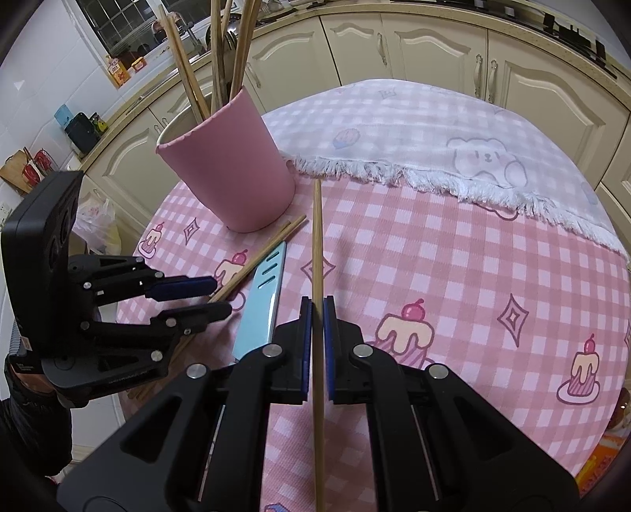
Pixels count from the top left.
1. Work out how far the spot at pixel (236, 265) is from the camera's viewpoint.
Options: 0.076m | 0.047m | 0.124m | 0.202m
0.202m
2. I want to know how far the spot at pixel (160, 334) is from the camera.
Options: 0.176m | 0.119m | 0.261m | 0.388m
0.119m
3. The spot at pixel (416, 235) vs the spot at pixel (513, 320): is the first one farther from the camera?
Options: Yes | No
Yes
4. please estimate depth for the spot at pixel (474, 366)
Options: 0.241m | 0.024m | 0.111m | 0.051m
0.111m
